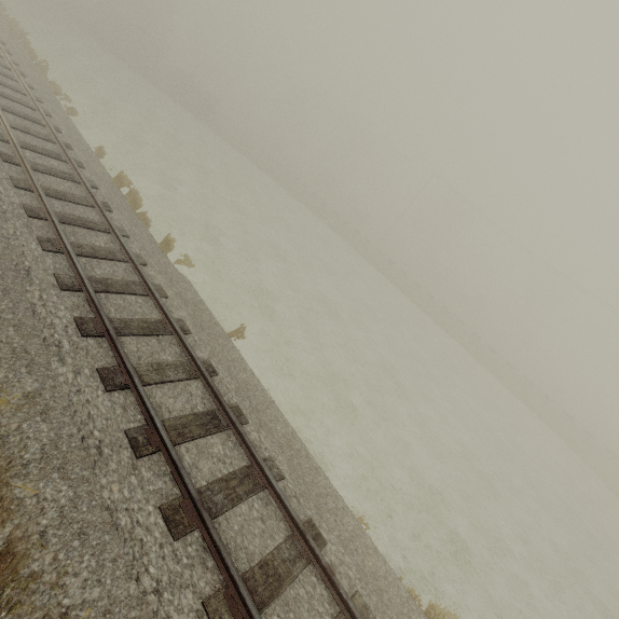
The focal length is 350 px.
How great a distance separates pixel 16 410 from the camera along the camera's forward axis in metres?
5.27

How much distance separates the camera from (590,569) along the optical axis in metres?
13.2

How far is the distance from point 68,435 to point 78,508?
3.92 feet

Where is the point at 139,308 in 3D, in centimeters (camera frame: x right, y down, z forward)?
(-413, 0, 845)

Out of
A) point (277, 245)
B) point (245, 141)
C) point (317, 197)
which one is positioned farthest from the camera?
point (245, 141)

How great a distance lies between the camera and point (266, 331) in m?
13.9

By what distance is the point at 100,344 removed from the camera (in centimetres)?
693

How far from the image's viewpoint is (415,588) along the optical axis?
26.4 feet

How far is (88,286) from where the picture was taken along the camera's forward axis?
25.3 feet

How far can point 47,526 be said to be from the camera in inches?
173

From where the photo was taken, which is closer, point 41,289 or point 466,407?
point 41,289

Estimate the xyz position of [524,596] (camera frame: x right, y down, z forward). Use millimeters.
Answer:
(6439, 8600, 9904)

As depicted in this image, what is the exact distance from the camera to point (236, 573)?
15.8ft

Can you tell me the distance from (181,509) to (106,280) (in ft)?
19.0

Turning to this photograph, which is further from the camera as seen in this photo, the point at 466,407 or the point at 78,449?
the point at 466,407

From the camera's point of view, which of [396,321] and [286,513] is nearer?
[286,513]

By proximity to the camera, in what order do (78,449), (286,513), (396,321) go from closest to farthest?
(78,449)
(286,513)
(396,321)

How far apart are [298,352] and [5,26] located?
27.5m

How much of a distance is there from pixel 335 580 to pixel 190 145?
3384 cm
